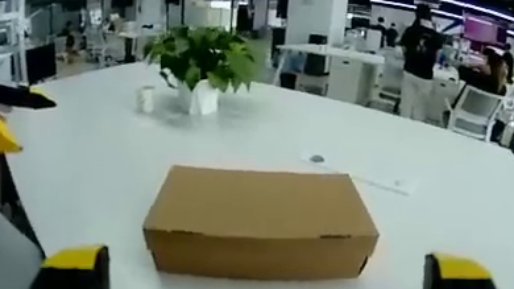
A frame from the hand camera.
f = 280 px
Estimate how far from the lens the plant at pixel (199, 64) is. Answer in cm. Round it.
About 83 centimetres.
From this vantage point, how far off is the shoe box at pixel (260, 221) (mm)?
About 330 millimetres.
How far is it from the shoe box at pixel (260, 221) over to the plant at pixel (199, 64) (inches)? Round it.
About 24 inches.
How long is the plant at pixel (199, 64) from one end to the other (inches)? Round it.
About 14 inches.
